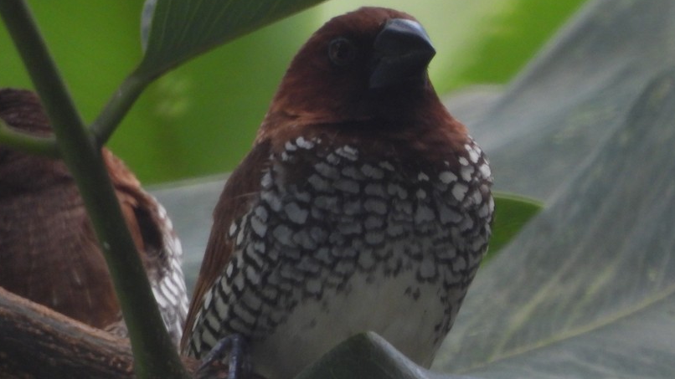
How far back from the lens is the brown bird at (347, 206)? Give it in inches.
13.1in
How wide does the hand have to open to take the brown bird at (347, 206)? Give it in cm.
4.4cm
